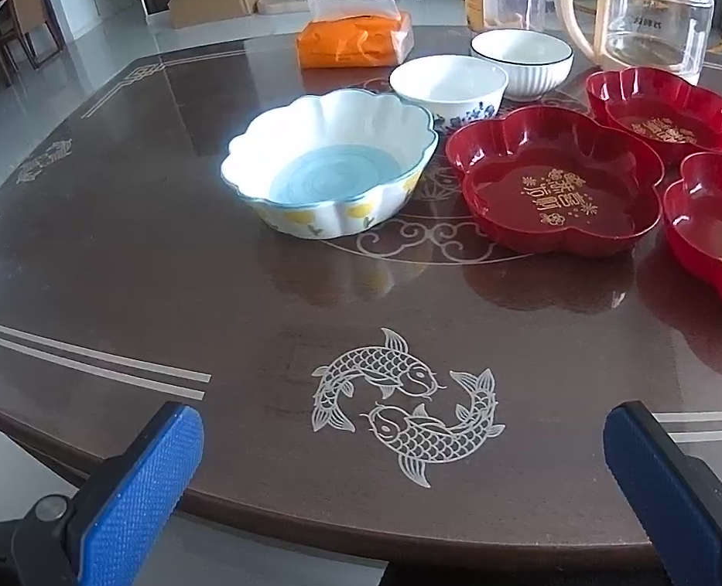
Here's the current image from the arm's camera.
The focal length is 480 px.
How much further away from here is the spot at (x=595, y=168) than the spot at (x=665, y=264)?
7.0 cm behind.
What's the depth to the paired-fish inlay seen at (x=408, y=401)?
27.1 cm from the camera.
What is the depth value of the spot at (x=262, y=171)?
The camera is 40.7 cm from the spot at (x=262, y=171).
Range to the spot at (x=309, y=218)?
Roughly 32.9 cm from the viewpoint.
